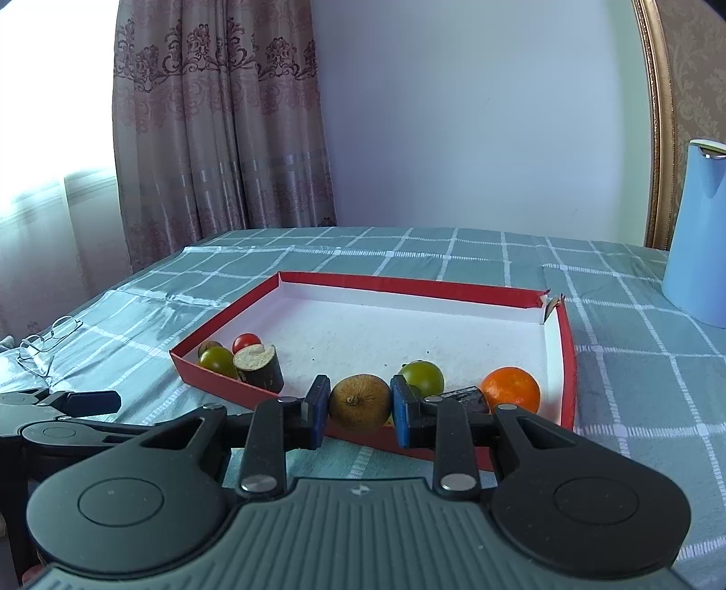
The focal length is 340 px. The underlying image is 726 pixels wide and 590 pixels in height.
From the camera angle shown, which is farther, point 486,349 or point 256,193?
point 256,193

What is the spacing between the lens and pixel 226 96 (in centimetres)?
91.2

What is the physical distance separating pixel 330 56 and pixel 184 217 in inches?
34.18

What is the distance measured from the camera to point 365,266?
1.634 ft

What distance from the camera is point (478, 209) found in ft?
3.531

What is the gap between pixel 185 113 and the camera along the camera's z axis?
812mm

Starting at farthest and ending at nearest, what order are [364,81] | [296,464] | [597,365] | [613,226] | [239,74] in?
[364,81] → [239,74] → [613,226] → [597,365] → [296,464]

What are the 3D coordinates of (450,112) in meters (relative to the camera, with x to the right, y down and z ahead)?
(0.302, -0.639, 0.983)

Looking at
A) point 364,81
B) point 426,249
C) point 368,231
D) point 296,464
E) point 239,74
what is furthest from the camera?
point 364,81

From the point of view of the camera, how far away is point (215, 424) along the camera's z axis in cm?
7.7

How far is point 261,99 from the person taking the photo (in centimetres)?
105.5

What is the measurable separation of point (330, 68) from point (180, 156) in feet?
2.356

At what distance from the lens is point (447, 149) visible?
1050mm

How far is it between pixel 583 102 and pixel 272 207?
1.092m

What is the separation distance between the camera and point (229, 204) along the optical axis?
1029mm

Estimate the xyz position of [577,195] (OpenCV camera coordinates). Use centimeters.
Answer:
(66.9, -33.1, 85.2)

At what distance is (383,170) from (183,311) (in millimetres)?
1018

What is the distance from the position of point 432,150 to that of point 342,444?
1104mm

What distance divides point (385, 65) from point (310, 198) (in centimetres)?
62.5

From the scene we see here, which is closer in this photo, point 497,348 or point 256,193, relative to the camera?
point 497,348

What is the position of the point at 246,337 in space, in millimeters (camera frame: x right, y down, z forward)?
(-105, 31, 300)

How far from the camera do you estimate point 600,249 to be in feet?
1.640

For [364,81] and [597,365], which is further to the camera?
[364,81]
